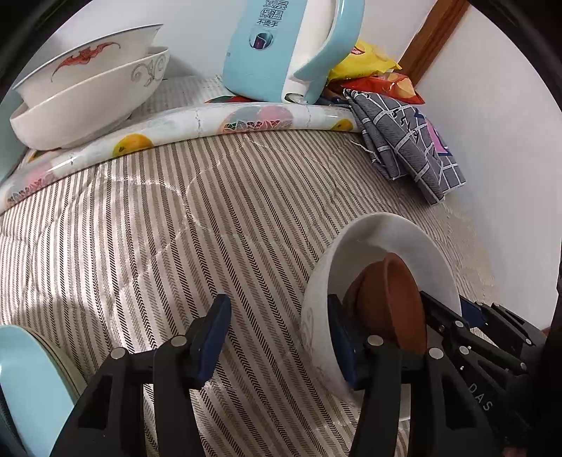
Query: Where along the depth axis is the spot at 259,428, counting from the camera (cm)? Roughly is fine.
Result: around 10 cm
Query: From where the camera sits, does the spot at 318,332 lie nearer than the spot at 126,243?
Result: yes
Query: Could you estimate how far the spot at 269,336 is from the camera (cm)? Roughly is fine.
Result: around 13 cm
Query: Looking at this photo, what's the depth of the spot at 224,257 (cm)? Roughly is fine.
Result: around 14 cm
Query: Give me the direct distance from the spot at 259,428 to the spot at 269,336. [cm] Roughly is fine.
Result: around 6 cm
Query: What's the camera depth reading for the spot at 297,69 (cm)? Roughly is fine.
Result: around 18 cm
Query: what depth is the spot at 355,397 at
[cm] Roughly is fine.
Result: around 7 cm
